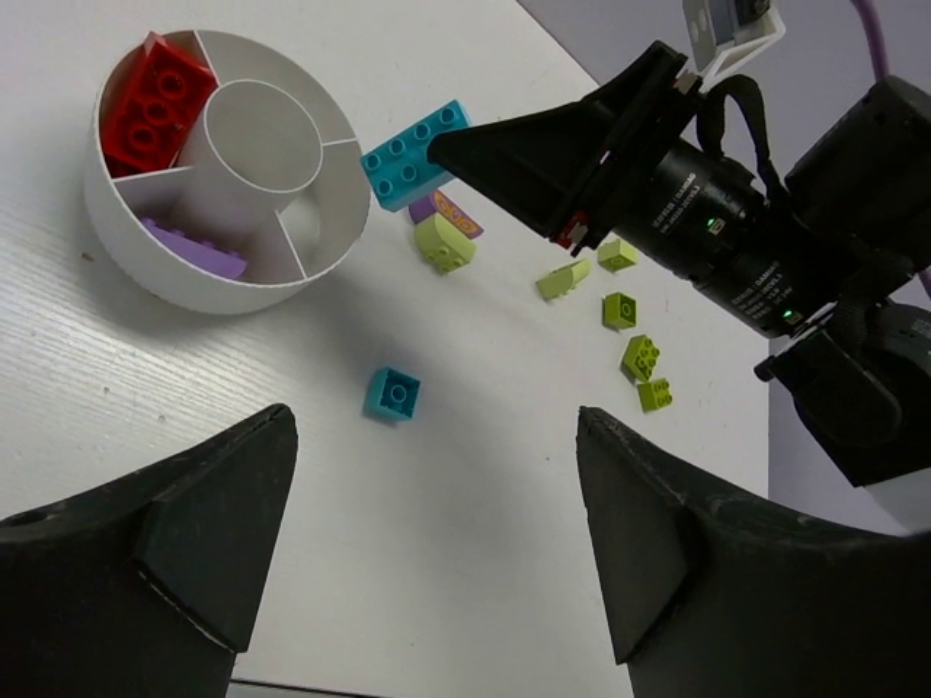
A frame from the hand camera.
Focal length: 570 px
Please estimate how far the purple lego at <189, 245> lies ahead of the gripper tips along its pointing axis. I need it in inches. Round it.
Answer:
6 in along the approach axis.
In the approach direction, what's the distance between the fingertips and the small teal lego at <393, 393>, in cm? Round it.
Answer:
17 cm along the approach axis.
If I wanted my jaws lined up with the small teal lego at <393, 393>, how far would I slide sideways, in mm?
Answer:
Around 43 mm left.
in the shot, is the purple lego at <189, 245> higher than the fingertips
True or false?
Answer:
True.
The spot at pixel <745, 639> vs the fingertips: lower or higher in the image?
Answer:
The spot at pixel <745, 639> is lower in the image.
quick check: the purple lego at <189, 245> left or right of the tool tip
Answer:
For the purple lego at <189, 245>, it's left.
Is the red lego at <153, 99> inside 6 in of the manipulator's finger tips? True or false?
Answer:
false
